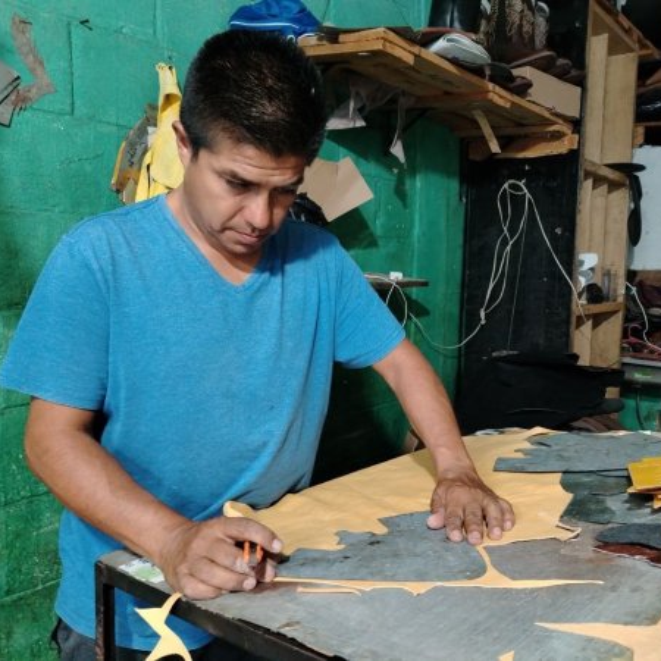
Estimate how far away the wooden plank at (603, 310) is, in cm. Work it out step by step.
Edges: (576, 311), (623, 308)
True span ≈ 24.9 cm
Span in the image = √((623 − 576)² + (311 − 308)²) = 47 px
Focal length ≈ 690 px
Distance = focal length × true span / span in the image = 690 × 24.9 / 47 = 365.6 cm
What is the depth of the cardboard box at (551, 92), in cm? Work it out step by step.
Edges: (512, 73), (581, 102)
True span ≈ 31.2 cm
Span in the image = √((581 − 512)² + (102 − 73)²) = 75 px
Distance = focal length × true span / span in the image = 690 × 31.2 / 75 = 287.0 cm
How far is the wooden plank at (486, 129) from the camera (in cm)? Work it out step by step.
Edges: (476, 109), (498, 154)
True span ≈ 20.0 cm
Span in the image = √((498 − 476)² + (154 − 109)²) = 50 px
Distance = focal length × true span / span in the image = 690 × 20.0 / 50 = 276.0 cm
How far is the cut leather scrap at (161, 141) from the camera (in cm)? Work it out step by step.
Edges: (169, 64), (148, 199)
True span ≈ 31.6 cm
Span in the image = √((169 − 148)² + (199 − 64)²) = 137 px
Distance = focal length × true span / span in the image = 690 × 31.6 / 137 = 159.2 cm
